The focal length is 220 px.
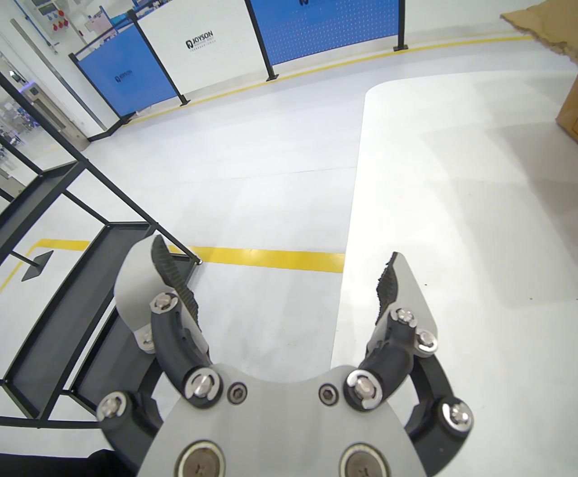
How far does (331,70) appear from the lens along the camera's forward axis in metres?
2.156

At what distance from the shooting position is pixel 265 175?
1459mm

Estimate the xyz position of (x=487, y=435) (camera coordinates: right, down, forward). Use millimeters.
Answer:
(127, 117, 115)

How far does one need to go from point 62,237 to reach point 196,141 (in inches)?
60.85

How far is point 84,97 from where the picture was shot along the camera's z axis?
306.7cm

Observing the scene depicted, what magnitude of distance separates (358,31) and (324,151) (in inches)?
67.67

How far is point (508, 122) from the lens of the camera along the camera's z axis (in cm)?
23.6

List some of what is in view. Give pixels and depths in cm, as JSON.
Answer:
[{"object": "white barrier panel", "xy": [201, 42], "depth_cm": 240.6}, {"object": "blue barrier panel", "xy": [123, 76], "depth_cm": 291.5}]

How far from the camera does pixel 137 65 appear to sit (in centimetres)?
274.5

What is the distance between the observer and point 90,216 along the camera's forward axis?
6.367 feet

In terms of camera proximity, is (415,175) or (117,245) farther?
(117,245)

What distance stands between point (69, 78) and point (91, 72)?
332mm

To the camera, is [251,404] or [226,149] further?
[226,149]

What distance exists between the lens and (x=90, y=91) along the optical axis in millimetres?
3106

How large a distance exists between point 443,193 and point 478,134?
112 mm

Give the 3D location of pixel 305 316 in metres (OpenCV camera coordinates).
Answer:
(0.102, 0.294, 0.875)

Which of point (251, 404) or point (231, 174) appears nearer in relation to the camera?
point (251, 404)

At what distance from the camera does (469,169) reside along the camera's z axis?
0.215m
